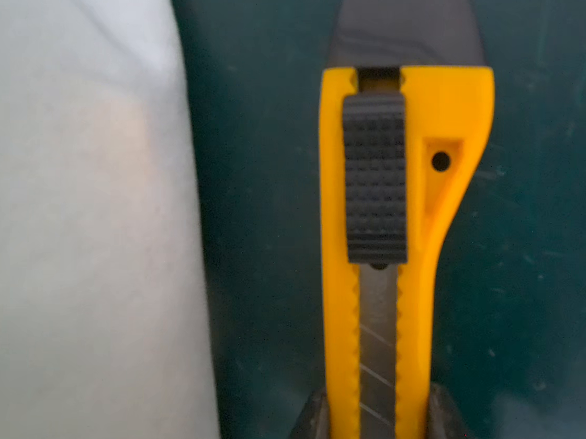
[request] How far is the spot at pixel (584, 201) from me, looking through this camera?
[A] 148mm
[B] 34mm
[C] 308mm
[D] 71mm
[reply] D
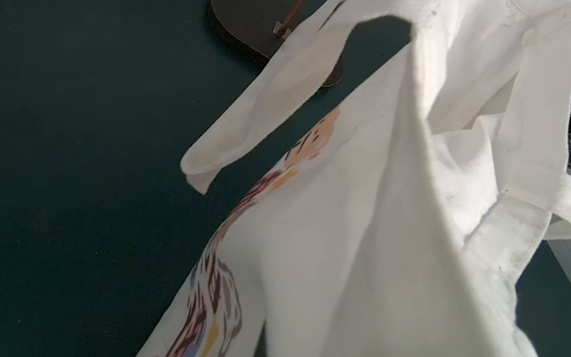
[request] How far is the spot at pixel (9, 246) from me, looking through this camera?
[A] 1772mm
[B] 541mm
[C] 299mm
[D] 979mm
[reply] C
